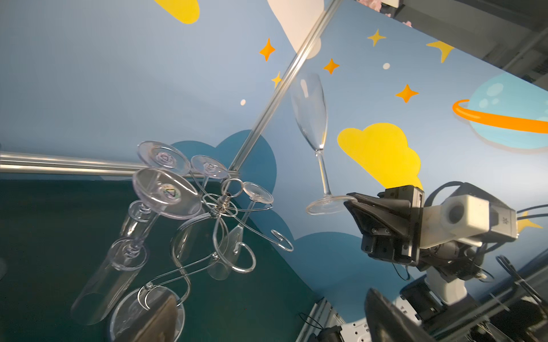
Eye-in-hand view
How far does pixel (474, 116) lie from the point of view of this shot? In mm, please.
Looks like 601 mm.
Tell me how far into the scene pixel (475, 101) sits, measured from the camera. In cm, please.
That's 59.9 cm.
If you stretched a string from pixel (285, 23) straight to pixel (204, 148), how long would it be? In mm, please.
They're about 526 mm apart.
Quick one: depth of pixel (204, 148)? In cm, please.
It's 81.2 cm away.
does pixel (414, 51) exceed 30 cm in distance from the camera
Yep.
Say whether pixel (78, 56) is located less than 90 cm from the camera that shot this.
Yep.
